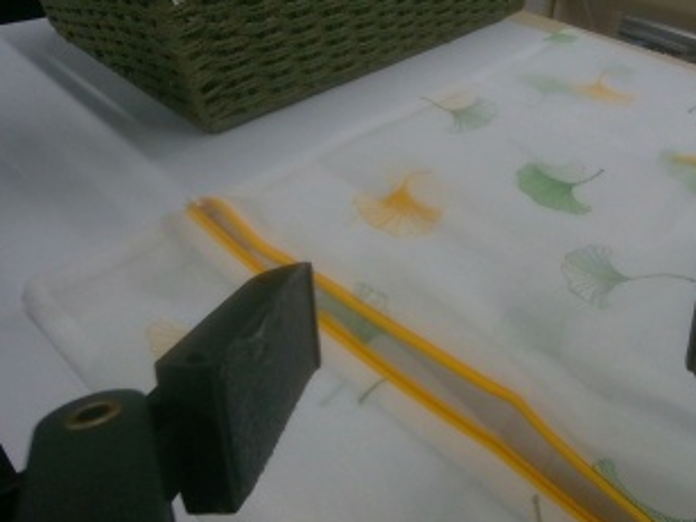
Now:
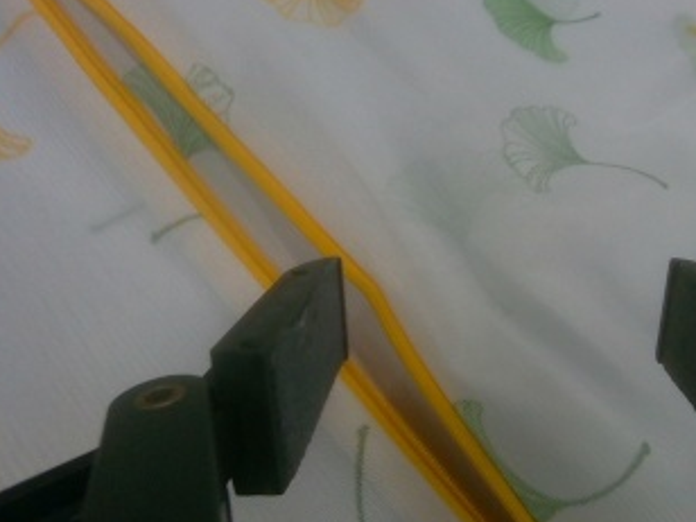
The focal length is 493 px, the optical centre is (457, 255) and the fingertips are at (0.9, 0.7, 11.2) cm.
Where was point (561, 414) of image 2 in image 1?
[670, 458]
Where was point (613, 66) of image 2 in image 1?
[626, 204]
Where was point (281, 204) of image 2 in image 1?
[434, 359]
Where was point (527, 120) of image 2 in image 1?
[577, 260]
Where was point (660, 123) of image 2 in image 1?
[676, 234]
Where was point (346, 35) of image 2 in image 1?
[438, 236]
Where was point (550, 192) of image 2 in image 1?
[610, 306]
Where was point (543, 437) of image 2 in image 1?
[662, 476]
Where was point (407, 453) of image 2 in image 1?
[570, 509]
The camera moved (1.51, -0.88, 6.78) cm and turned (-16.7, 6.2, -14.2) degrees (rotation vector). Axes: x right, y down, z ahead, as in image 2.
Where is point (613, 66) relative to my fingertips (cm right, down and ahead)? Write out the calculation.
Match in image 1: (626, 204)
Lens distortion: small
Corrected for the turn = (626, 204) rotated by (16.7, -6.2, 14.2) degrees = (603, 95)
Shift in y = 95 − 66 = 29 px
Pixels from centre = 95 − 255 = -160 px
Depth = (focal length × move down − pixels from centre × move ahead) / shift = (493 × (-0.88) − (-160) × 6.78) / 29 = (-433.84 − (-1084.8)) / 29 = 650.96 / 29 = 22.4 cm
Right of the camera = (x − centre x) × depth / focal length = (613 − 457) × 22.4 / 493 = 7.1 cm
Down from the camera = (y − centre y) × depth / focal length = (66 − 255) × 22.4 / 493 = -8.6 cm
From the fingertips = (right, down, depth) − fingertips = (7.1, -8.6, 22.4) − (0.9, 0.7, 11.2) = (6.2, -9.3, 11.2) cm
Between the fingers? no
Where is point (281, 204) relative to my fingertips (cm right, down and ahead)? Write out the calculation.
Match in image 1: (434, 359)
Lens distortion: small
Corrected for the turn = (434, 359) rotated by (16.7, -6.2, 14.2) degrees = (374, 200)
Shift in x = 374 − 281 = 93 px
Pixels from centre = 374 − 457 = -83 px
Depth = (focal length × move right − pixels from centre × move ahead) / shift = (493 × 1.51 − (-83) × 6.78) / 93 = (744.43 − (-562.74)) / 93 = 1307.17 / 93 = 14.1 cm
Right of the camera = (x − centre x) × depth / focal length = (281 − 457) × 14.1 / 493 = -5.0 cm
Down from the camera = (y − centre y) × depth / focal length = (204 − 255) × 14.1 / 493 = -1.5 cm
From the fingertips = (right, down, depth) − fingertips = (-5.0, -1.5, 14.1) − (0.9, 0.7, 11.2) = (-5.9, -2.2, 2.9) cm
Between the fingers? no
